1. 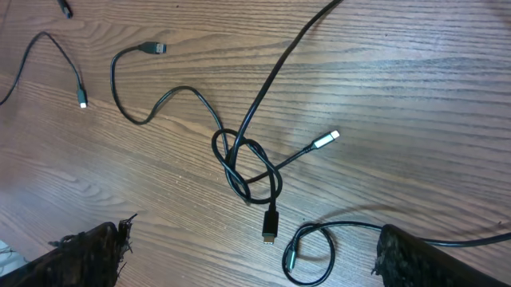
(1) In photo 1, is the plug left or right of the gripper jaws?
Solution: left
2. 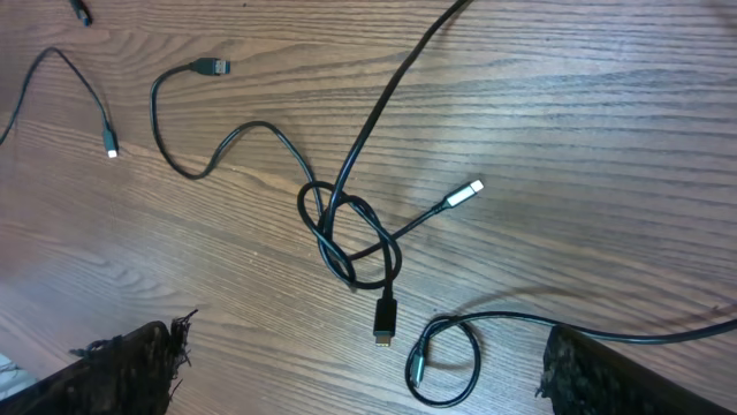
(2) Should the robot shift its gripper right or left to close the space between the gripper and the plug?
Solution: left
